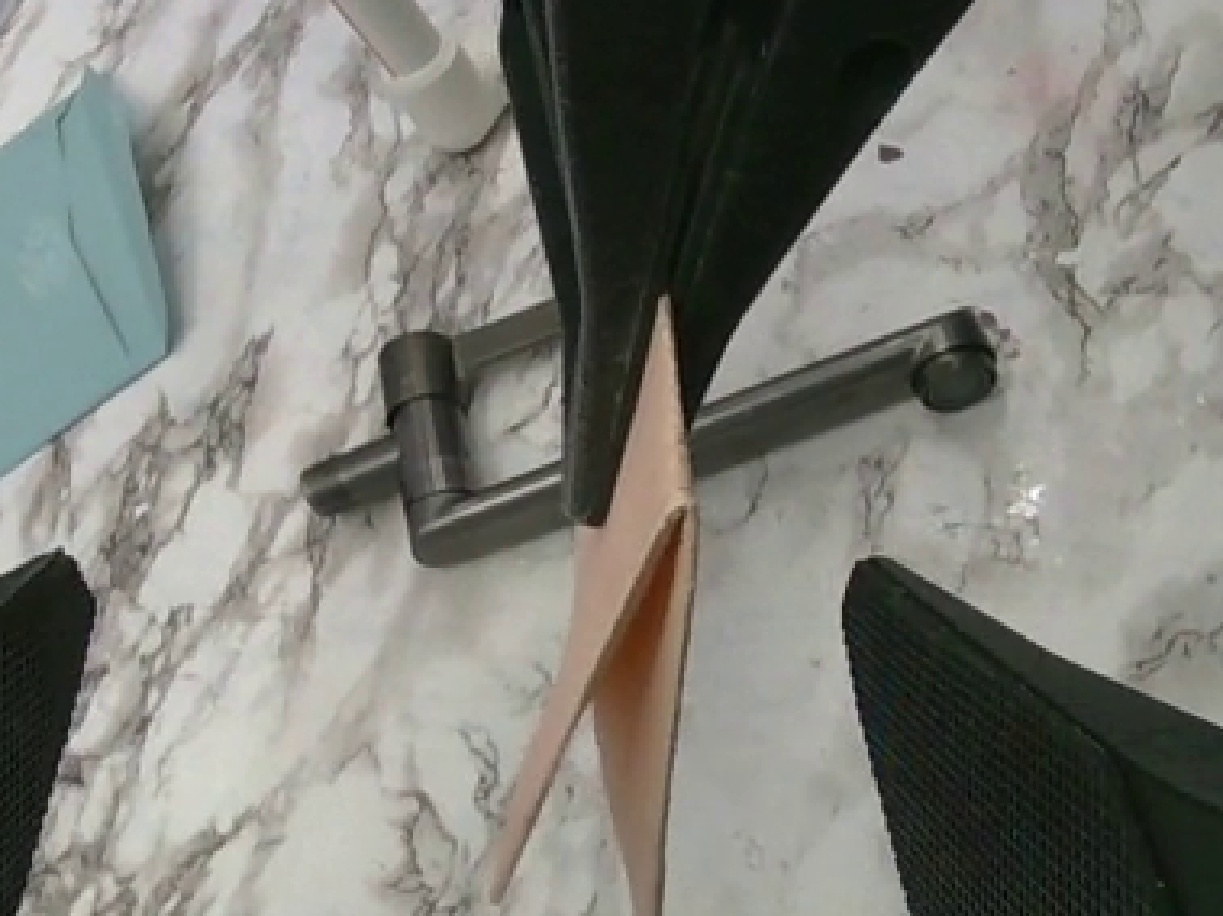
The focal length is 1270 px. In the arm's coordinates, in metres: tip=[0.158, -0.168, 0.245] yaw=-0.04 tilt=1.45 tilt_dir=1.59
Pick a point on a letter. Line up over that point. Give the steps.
Letter: at (627, 672)
Spot straight below the gripper: (577, 682)
Error right in the image ≈ 0.010 m
Error up in the image ≈ -0.004 m
Image right, in the arm's axes = (cos(yaw), sin(yaw)) = (cos(-0.04), sin(-0.04)) = (0.999, -0.040)
Image up, in the arm's axes = (-sin(yaw), cos(yaw)) = (0.040, 0.999)
Move = error right × image right + error up × image up = 0.010 × (0.999, -0.040) + (-0.004) × (0.040, 0.999) = (0.010, -0.004) m
Target = tip + move = (0.158, -0.168) + (0.010, -0.004) = (0.168, -0.172) m
Distance to move = √(0.010² + (-0.004)²) = 0.011 m
Lined up before the move (within 0.02 m)? 0.011 < 0.02, so yes
